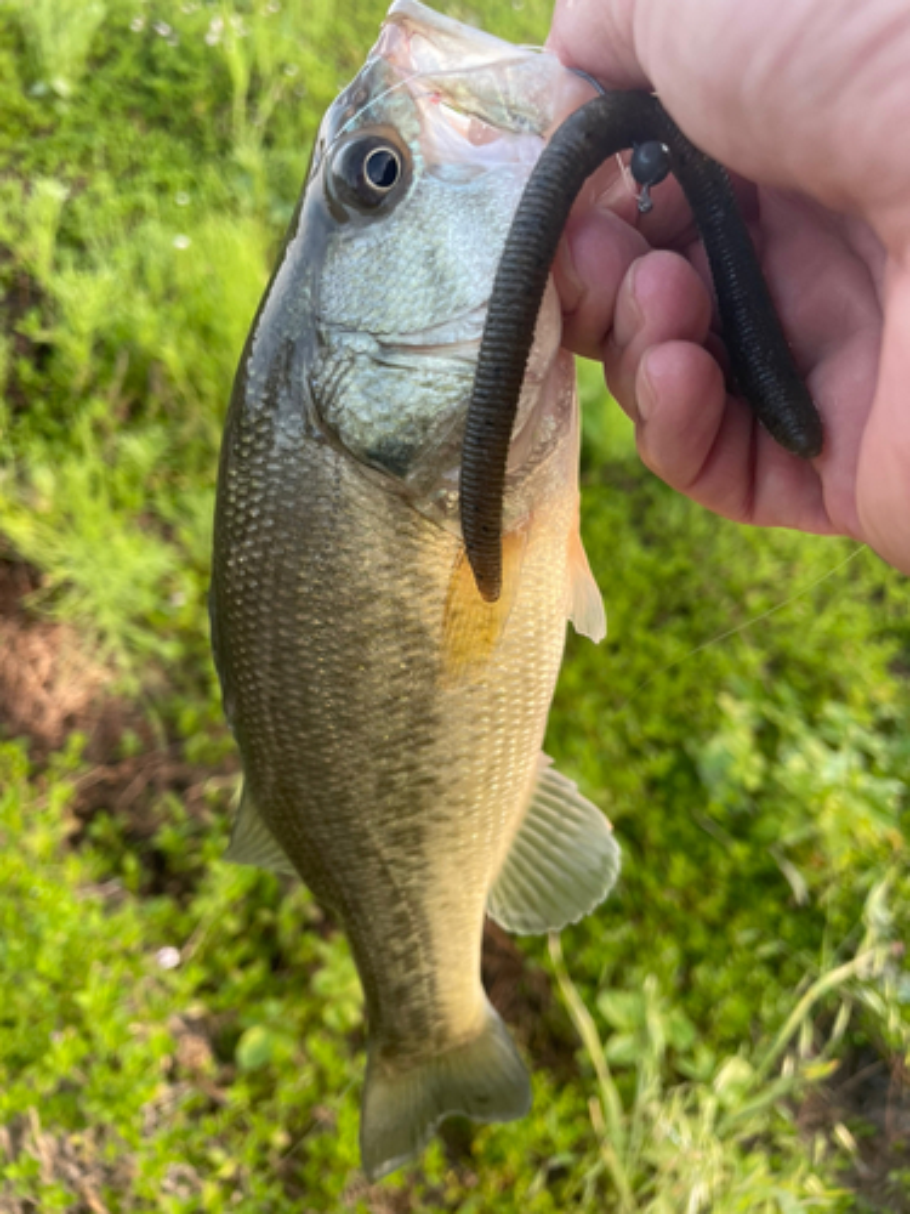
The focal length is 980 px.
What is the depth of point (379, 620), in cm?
17.7
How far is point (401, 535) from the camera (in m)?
0.174
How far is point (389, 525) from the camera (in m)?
0.174
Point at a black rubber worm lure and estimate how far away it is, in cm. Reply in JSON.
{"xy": [535, 268], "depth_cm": 14.6}
